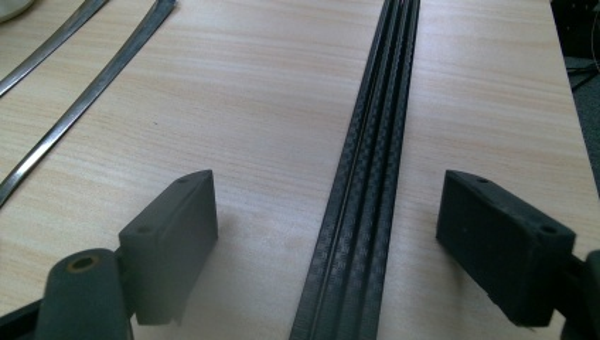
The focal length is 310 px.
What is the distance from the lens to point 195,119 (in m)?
0.130

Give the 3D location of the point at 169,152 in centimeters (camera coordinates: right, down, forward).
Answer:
(-5.2, -0.7, 12.3)

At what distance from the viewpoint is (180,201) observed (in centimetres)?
6.8

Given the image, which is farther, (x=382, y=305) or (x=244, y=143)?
(x=244, y=143)

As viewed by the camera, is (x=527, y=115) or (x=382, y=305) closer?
(x=382, y=305)

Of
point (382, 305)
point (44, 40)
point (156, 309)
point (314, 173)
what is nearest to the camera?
point (156, 309)

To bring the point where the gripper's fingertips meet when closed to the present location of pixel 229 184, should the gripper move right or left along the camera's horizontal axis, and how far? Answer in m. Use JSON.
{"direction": "left", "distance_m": 0.035}

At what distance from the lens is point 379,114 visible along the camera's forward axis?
12.9 centimetres

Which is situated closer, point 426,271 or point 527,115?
point 426,271

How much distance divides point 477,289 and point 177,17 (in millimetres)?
183

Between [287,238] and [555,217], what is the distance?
0.312 ft

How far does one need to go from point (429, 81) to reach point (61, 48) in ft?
0.592

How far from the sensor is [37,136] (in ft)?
0.417

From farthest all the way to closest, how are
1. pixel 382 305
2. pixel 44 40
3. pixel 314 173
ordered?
pixel 44 40 > pixel 314 173 > pixel 382 305

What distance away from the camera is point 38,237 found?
0.106 metres

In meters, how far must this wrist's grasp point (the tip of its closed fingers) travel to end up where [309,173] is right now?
0.009

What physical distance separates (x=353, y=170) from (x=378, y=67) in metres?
0.057

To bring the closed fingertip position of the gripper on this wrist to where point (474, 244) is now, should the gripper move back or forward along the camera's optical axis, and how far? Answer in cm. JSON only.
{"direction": "back", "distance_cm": 3.7}

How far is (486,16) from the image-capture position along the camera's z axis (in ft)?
0.534

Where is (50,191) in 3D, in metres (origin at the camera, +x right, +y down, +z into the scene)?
(-0.094, 0.009, 0.115)

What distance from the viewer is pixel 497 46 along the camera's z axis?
0.151m

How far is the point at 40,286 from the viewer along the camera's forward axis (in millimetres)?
98

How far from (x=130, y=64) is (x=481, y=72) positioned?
0.545 feet

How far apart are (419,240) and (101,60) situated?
164 mm

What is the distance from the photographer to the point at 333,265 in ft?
0.325

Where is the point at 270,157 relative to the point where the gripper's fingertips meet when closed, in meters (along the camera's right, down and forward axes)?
(-0.020, -0.011, 0.008)

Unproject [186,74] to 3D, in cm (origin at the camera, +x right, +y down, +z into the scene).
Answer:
(-5.3, -4.4, 14.4)
